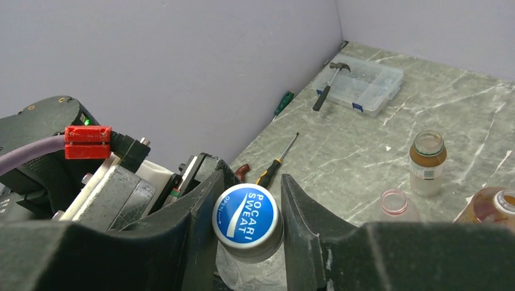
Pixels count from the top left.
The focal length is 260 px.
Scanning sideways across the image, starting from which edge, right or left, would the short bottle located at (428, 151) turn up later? left
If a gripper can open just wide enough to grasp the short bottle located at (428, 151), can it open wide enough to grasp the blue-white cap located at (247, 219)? yes
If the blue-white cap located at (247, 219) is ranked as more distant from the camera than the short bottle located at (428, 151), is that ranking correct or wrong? wrong
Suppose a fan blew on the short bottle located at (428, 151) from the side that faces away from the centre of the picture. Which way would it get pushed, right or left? left
